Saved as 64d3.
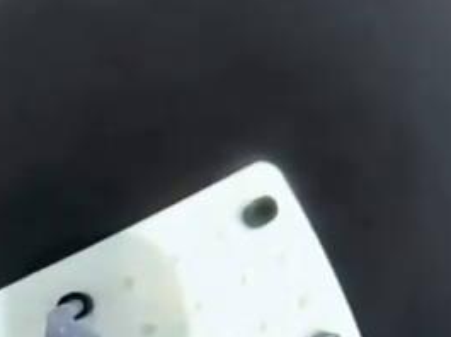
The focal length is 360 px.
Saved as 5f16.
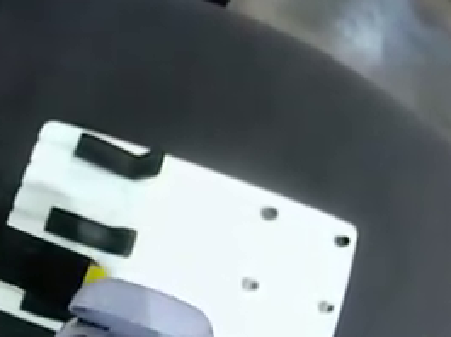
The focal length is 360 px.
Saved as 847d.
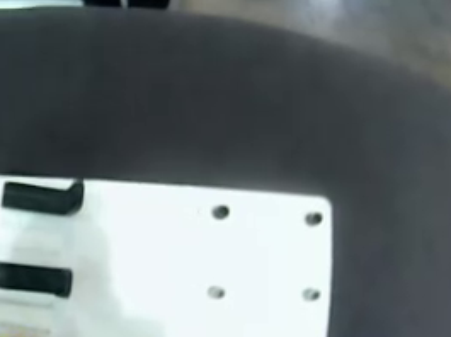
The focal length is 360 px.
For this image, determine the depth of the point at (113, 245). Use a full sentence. The point at (113, 245) appears at a camera distance of 248 millimeters.
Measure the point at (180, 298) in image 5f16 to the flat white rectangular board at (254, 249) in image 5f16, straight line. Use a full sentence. The actual distance between the point at (180, 298) in image 5f16 and the flat white rectangular board at (254, 249) in image 5f16 is close to 71 millimeters.
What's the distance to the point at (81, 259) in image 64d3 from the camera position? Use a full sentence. Looking through the camera, the point at (81, 259) in image 64d3 is about 129 millimeters away.
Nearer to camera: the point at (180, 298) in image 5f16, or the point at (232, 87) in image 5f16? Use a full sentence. Of the point at (180, 298) in image 5f16 and the point at (232, 87) in image 5f16, the shallower in depth is the point at (180, 298) in image 5f16.
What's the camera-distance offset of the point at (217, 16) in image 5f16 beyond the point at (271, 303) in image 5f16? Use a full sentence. Relative to the point at (271, 303) in image 5f16, the point at (217, 16) in image 5f16 is further back by 67 millimeters.
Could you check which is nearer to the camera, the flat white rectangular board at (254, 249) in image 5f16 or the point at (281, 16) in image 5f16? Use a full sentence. Between the flat white rectangular board at (254, 249) in image 5f16 and the point at (281, 16) in image 5f16, the lens is nearest to the flat white rectangular board at (254, 249) in image 5f16.
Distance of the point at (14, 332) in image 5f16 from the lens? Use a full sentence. The z-distance from the camera to the point at (14, 332) in image 5f16 is 216 millimeters.
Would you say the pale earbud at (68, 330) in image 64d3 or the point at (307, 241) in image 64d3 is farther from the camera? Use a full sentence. Comparing the pale earbud at (68, 330) in image 64d3 with the point at (307, 241) in image 64d3, the object at greater depth is the point at (307, 241) in image 64d3.
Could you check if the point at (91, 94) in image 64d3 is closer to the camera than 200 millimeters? Yep
